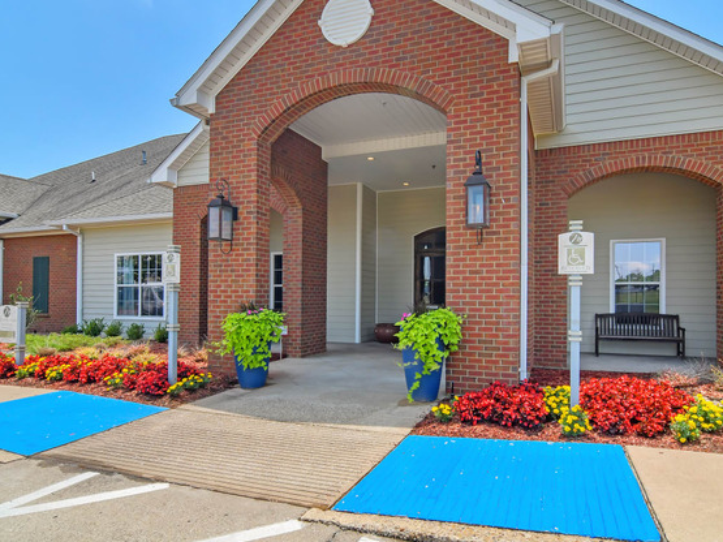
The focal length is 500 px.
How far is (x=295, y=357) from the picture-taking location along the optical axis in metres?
8.97

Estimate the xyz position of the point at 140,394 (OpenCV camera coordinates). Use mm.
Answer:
(-2729, 1519, 6169)

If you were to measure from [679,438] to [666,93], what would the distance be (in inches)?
223

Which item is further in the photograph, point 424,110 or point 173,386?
point 424,110

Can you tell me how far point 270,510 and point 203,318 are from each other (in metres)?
8.17

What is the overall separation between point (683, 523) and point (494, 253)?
3.10 meters

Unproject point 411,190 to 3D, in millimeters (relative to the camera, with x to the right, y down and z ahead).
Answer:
(1252, -2020, 12478)

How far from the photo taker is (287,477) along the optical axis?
12.0ft

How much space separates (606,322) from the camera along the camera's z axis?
29.8ft

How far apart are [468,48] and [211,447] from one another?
4.97 metres

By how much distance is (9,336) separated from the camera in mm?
7980

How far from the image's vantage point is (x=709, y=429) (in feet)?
14.1

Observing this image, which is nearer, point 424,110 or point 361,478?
point 361,478

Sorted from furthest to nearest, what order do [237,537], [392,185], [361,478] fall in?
[392,185] → [361,478] → [237,537]

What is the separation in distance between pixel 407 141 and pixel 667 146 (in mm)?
4144

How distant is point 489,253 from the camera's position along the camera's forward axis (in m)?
5.42

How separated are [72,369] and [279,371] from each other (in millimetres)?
2904

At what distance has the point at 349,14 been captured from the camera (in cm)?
626

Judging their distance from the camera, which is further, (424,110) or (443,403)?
(424,110)

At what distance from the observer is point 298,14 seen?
6.53 m

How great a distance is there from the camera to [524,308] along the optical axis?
5.75 metres

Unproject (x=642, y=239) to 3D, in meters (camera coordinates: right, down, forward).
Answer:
(5.18, -0.59, 9.02)

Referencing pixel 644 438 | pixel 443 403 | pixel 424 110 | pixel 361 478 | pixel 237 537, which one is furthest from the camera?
pixel 424 110
